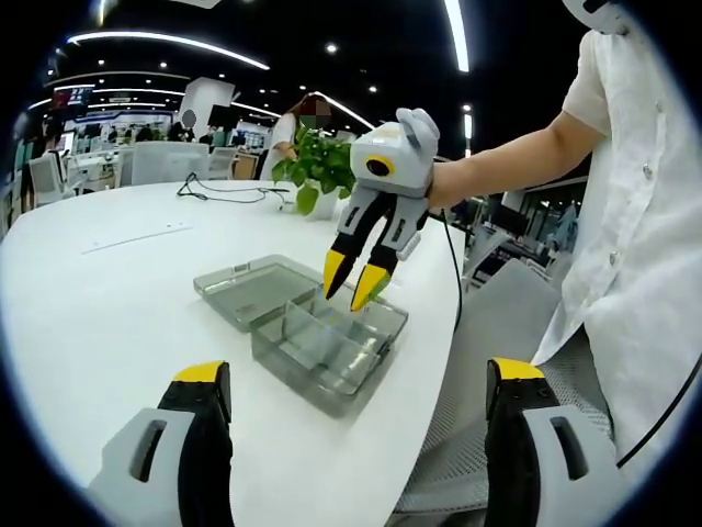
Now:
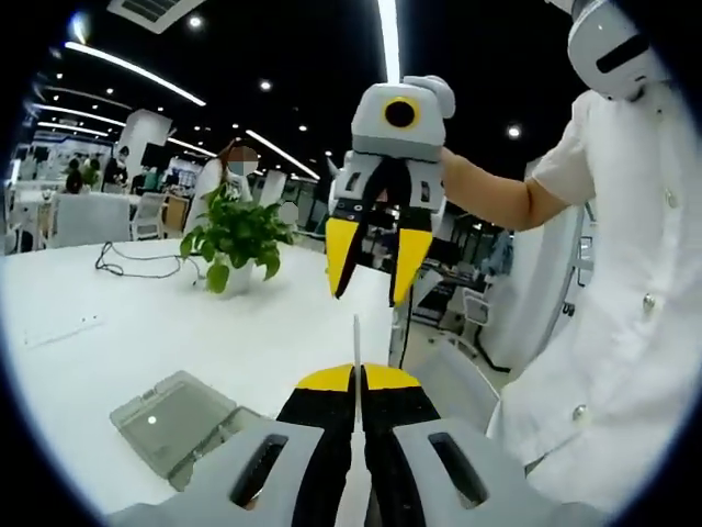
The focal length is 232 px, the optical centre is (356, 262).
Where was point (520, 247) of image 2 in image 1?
[584, 225]
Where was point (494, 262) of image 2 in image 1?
[558, 237]
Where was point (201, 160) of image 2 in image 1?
[267, 122]
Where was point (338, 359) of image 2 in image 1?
[416, 274]
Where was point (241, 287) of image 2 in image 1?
[326, 214]
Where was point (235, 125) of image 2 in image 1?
[302, 87]
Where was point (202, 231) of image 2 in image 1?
[292, 160]
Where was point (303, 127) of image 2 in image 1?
[373, 88]
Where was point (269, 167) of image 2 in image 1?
[338, 128]
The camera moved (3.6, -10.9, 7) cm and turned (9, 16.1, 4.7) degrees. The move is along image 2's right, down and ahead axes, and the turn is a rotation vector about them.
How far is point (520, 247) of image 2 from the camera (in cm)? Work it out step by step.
In image 1: (584, 225)
Lens distortion: too large to triangulate
Depth by eye ≈ 215.6 cm
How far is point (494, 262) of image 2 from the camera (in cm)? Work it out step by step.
In image 1: (558, 237)
Lens distortion: too large to triangulate
Depth by eye ≈ 242.5 cm
